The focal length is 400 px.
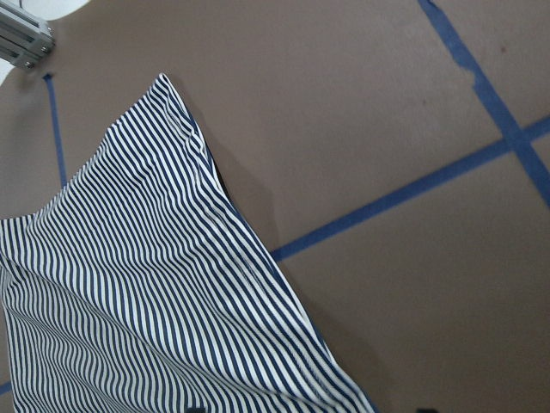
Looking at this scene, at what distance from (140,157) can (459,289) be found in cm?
30.2

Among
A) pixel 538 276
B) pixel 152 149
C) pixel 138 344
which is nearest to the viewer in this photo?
pixel 538 276

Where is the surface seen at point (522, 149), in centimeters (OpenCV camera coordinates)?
(14.6, -3.3, 23.5)

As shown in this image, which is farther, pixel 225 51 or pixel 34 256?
pixel 34 256

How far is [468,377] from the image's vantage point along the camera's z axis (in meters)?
0.227

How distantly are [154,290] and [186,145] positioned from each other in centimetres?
13.3

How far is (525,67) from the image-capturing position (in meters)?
0.243

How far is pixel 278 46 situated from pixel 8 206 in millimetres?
400

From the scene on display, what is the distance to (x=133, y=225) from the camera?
0.384m

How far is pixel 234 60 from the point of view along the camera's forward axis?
1.180 ft

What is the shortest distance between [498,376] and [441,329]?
0.037 metres

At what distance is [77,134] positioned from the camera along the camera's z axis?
454mm

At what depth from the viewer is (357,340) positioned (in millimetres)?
261

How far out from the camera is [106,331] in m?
0.370

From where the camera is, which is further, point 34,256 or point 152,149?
point 34,256

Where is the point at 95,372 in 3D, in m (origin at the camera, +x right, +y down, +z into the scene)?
(-0.165, 0.154, 0.364)

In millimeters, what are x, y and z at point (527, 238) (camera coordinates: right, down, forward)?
(143, 19, 226)

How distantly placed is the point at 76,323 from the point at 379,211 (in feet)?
1.027

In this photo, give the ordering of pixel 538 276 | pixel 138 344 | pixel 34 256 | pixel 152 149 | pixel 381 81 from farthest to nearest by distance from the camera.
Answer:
pixel 34 256, pixel 152 149, pixel 138 344, pixel 381 81, pixel 538 276

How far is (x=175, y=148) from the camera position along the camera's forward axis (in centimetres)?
37.4

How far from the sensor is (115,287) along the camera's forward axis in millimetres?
375

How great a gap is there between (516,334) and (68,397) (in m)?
0.385

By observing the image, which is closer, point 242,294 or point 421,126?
point 421,126
